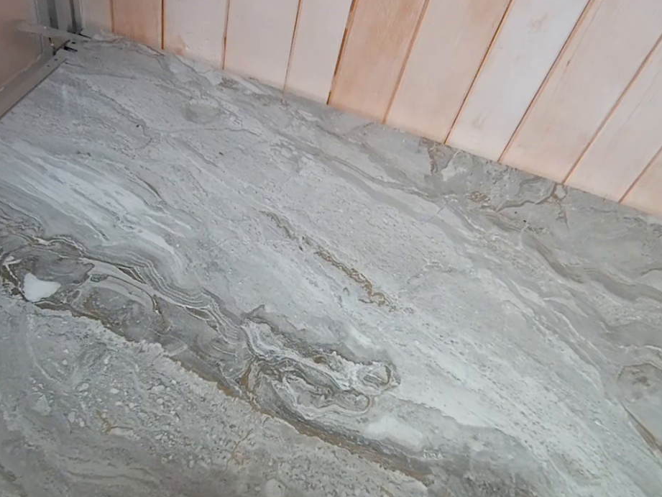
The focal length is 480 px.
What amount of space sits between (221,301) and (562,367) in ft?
0.82

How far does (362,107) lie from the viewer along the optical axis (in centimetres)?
56.1

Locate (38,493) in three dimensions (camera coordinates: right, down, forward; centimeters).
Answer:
(-13.8, 10.8, 20.9)

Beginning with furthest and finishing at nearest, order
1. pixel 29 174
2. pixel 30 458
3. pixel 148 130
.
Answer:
pixel 148 130
pixel 29 174
pixel 30 458

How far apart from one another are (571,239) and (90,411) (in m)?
0.43

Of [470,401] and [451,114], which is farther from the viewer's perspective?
[451,114]

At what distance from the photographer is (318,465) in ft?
0.83

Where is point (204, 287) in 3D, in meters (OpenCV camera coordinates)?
(-0.085, 0.026, 0.318)

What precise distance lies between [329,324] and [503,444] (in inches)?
5.14

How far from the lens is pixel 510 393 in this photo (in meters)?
0.33

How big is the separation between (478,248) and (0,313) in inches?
13.97

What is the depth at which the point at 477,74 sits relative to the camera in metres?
0.53

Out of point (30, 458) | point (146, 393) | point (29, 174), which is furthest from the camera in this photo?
point (29, 174)

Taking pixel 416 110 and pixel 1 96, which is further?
pixel 416 110

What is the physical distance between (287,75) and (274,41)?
3.4 centimetres

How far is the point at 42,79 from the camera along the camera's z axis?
0.43m

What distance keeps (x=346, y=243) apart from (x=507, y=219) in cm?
17.3

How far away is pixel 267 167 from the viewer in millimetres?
424

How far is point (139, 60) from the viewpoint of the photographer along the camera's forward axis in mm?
490

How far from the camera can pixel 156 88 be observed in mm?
464

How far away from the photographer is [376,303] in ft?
1.15

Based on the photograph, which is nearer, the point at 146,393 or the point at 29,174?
the point at 146,393

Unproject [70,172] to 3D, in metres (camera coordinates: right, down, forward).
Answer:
(-0.194, -0.051, 0.359)
